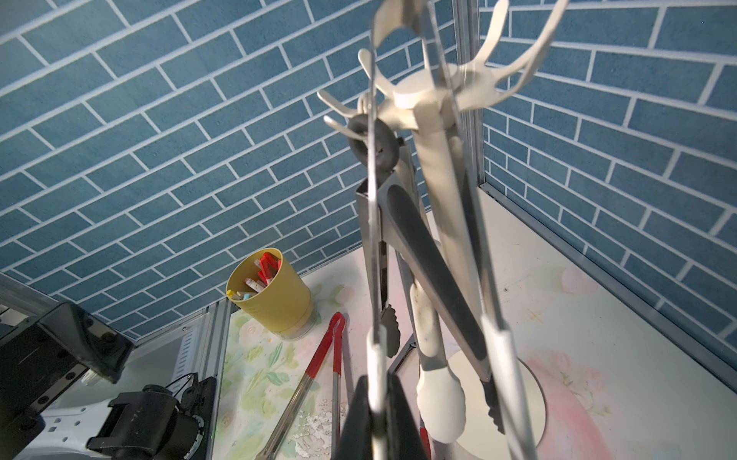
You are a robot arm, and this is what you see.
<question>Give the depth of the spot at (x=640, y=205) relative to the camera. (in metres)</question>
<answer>0.357</answer>
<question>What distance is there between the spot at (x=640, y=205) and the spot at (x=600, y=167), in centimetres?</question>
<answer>7.0</answer>
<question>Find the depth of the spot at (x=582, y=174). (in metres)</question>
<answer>0.422</answer>
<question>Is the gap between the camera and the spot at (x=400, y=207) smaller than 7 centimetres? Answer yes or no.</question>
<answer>no</answer>
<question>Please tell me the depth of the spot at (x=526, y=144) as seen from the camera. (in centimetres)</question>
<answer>50.8</answer>
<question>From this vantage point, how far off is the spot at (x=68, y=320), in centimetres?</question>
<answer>19.7</answer>
